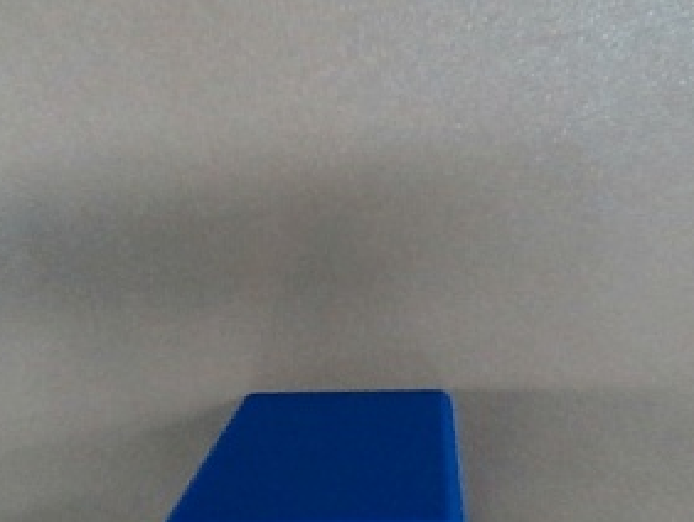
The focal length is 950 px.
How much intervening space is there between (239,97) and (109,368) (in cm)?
6.5

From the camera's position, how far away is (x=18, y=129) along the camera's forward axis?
201 millimetres

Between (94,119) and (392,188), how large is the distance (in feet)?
0.208

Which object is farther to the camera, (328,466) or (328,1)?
(328,1)

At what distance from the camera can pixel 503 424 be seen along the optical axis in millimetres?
204

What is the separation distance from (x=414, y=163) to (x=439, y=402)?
1.94 inches

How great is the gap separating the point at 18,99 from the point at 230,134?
0.147 feet

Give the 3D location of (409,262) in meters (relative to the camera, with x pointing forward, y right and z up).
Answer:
(0.199, 0.013, 0.000)

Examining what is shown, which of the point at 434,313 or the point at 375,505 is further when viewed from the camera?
the point at 434,313

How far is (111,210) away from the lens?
0.202 m

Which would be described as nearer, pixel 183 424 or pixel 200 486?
pixel 200 486

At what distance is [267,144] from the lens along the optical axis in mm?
197

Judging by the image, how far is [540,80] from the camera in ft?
0.627

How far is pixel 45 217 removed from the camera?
204mm

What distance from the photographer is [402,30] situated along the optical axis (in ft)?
0.628

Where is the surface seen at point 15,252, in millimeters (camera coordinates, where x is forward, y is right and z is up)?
(206, -71, 2)

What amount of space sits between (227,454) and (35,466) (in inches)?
2.48

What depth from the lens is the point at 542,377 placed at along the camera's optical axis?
7.92 inches

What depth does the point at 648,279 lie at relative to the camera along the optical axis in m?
0.196

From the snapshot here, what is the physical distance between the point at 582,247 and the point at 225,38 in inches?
3.34

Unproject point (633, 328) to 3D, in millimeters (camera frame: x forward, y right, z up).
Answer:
(198, 61, -14)
